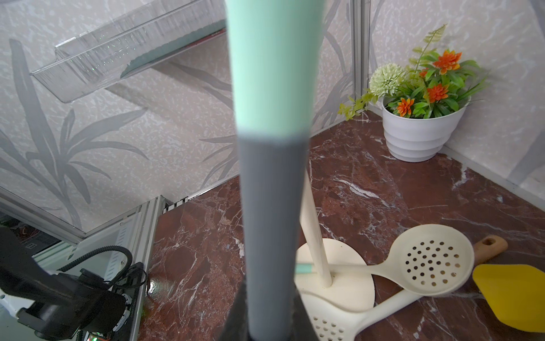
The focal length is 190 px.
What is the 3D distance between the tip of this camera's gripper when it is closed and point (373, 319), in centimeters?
26.0

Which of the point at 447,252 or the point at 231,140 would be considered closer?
the point at 447,252

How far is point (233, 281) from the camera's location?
14.71 inches

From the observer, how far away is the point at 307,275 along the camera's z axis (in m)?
0.332

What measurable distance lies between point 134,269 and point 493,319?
641 mm

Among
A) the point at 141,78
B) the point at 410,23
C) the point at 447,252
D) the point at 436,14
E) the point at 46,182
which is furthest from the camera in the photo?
the point at 46,182

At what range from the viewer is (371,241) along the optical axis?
13.31 inches

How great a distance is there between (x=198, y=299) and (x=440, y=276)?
39.4cm

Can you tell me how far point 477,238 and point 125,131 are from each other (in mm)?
753

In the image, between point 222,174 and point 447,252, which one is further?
point 222,174

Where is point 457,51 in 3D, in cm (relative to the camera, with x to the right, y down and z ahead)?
(33.7, -19.7, 33.6)

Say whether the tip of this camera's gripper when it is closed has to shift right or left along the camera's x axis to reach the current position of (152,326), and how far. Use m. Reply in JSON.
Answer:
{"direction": "left", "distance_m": 0.222}

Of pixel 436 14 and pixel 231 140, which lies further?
pixel 231 140

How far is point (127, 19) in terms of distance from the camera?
1.261ft

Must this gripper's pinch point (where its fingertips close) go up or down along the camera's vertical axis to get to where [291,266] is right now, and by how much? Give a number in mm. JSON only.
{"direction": "up", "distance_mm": 30}

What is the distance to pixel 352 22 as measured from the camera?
492 millimetres

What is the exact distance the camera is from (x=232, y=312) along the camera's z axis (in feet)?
0.226

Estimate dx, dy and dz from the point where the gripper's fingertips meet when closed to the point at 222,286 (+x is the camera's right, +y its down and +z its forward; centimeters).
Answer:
(-8.6, 15.9, 28.0)

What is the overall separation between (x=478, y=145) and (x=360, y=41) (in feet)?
1.141

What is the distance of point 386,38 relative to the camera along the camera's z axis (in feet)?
1.500

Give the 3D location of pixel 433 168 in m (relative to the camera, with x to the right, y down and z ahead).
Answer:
(0.337, -0.006, 0.385)

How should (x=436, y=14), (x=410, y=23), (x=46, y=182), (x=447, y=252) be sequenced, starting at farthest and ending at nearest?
(x=46, y=182) > (x=410, y=23) > (x=436, y=14) > (x=447, y=252)

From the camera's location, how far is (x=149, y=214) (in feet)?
1.961

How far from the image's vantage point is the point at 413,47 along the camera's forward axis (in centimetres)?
40.5

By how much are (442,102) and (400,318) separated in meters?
0.318

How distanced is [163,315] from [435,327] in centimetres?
44.9

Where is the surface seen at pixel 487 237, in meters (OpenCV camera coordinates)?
(0.322, 0.088, 0.278)
